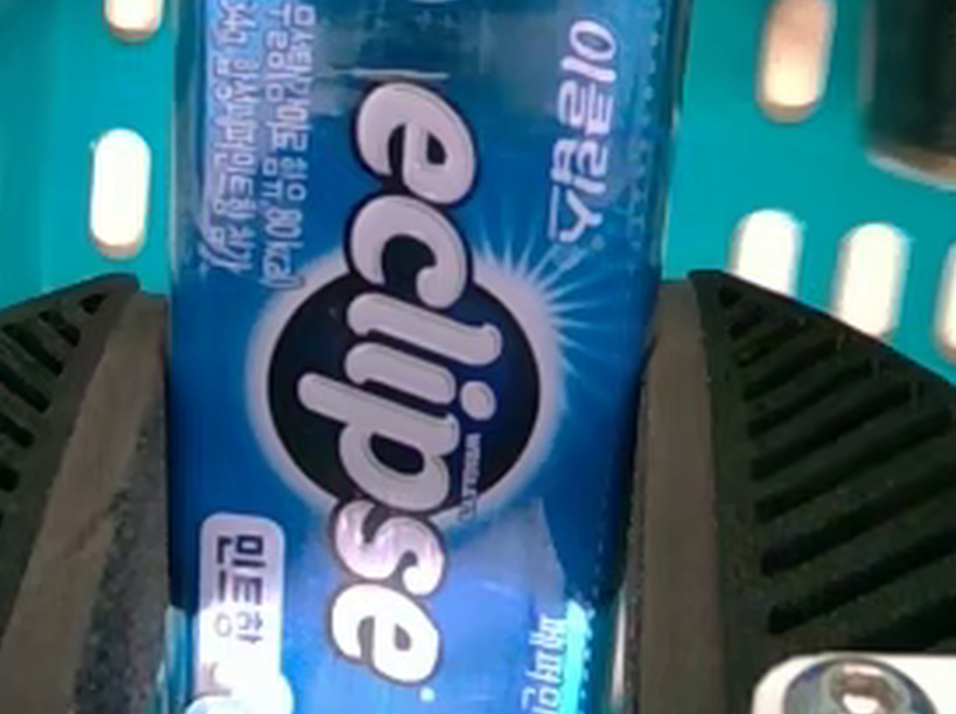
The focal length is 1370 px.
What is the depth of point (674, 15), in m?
0.105
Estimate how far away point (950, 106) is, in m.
0.172
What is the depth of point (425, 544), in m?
0.112
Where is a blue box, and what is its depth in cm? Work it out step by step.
Position in the image: (425, 110)
Edge pixels: (173, 356), (633, 397)
Apparent size = √((633 − 173)² + (397 − 356)²) = 462 px
Actual size ≈ 3.7 cm
Depth = focal length × actual size ÷ apparent size = 1370 × 3.7 ÷ 462 = 11.0 cm
